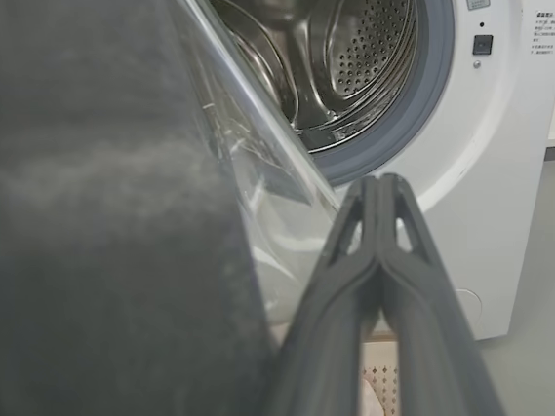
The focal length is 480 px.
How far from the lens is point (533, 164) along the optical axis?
1.769 feet

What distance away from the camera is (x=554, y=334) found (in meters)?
0.725

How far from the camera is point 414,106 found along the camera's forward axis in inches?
20.48

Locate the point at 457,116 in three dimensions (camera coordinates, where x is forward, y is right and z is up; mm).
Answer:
(524, 207, 106)

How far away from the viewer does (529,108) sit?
501mm

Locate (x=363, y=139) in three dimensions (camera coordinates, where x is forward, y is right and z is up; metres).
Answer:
(0.558, 0.099, 0.080)

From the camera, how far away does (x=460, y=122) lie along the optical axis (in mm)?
528

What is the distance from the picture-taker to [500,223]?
0.587 metres

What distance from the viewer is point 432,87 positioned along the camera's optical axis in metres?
0.506

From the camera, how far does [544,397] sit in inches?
25.08

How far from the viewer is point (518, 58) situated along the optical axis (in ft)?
1.544
